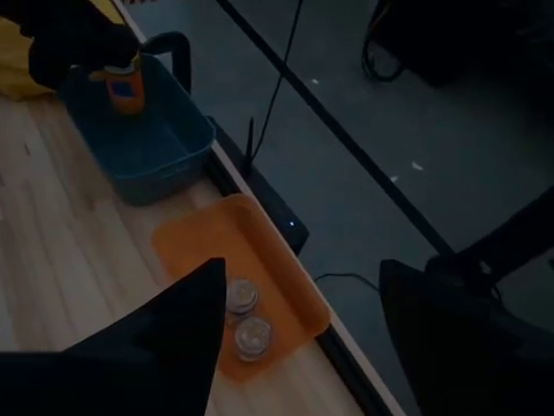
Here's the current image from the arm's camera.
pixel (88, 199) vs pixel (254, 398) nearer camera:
Pixel (254, 398)
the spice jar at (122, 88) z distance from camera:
48.7 centimetres
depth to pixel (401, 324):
9.3 centimetres
